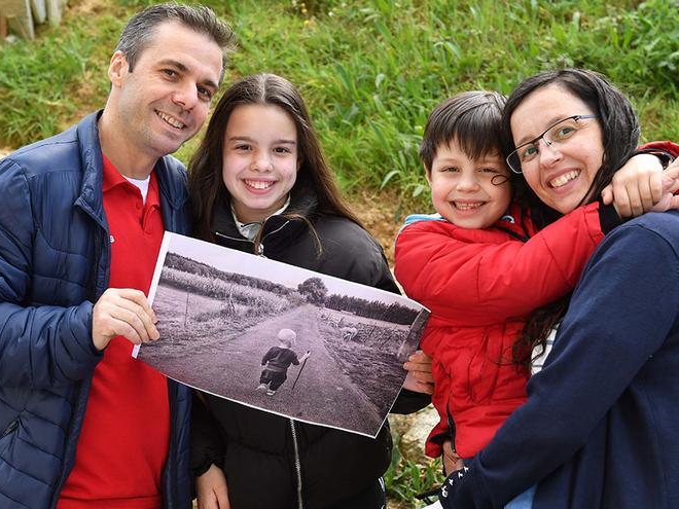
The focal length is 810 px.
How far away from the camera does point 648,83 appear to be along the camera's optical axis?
16.4 ft

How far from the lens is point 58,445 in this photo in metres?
2.06

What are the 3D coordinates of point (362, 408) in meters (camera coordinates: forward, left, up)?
(2.24, -0.06, -0.42)

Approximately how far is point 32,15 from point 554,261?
6644 mm

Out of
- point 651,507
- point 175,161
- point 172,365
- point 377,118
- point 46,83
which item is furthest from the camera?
point 46,83

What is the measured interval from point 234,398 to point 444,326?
0.60 meters

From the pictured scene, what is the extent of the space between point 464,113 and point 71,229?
1054mm

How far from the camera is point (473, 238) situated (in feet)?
6.66

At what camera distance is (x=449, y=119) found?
2.11m

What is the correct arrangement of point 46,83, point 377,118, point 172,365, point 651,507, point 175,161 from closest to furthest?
point 651,507, point 172,365, point 175,161, point 377,118, point 46,83

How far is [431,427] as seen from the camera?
3.79 metres

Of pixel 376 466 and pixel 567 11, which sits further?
pixel 567 11

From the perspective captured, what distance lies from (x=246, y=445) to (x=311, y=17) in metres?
4.92

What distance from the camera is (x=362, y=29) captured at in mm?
6030

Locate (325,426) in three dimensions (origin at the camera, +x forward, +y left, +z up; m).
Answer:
(2.25, 0.04, -0.47)

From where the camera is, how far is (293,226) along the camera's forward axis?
235 cm

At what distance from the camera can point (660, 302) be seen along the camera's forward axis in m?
1.54

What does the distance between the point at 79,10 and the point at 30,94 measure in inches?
52.8

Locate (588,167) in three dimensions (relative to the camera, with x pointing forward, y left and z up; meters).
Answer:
(1.82, -0.56, 0.20)

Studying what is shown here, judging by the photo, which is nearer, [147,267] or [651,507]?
[651,507]

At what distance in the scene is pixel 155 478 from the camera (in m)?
2.29

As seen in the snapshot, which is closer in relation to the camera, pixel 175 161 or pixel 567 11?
pixel 175 161

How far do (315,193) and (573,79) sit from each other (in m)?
0.91
